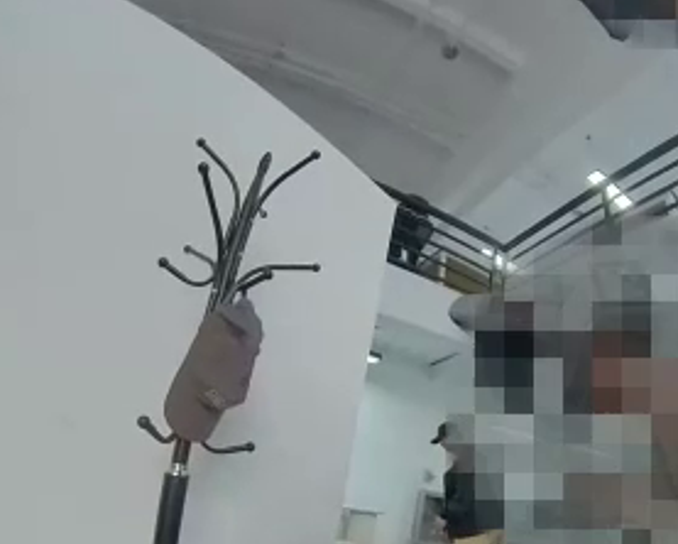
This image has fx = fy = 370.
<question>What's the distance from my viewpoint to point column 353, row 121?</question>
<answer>6.025 m.</answer>
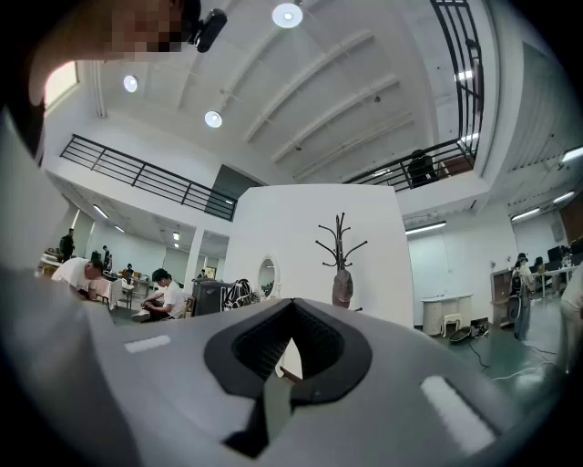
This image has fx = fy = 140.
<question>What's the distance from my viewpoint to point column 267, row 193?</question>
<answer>2.872 m.</answer>
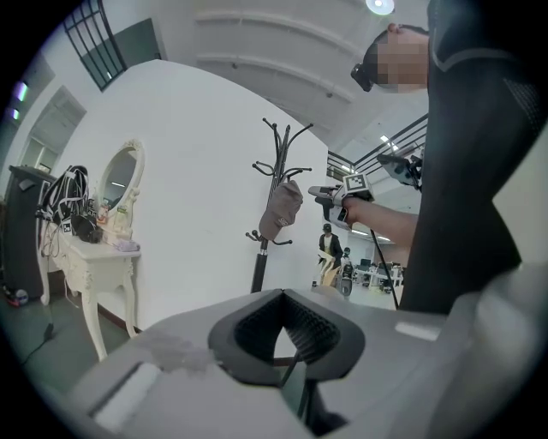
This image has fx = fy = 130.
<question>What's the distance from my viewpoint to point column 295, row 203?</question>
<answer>0.522 m.</answer>
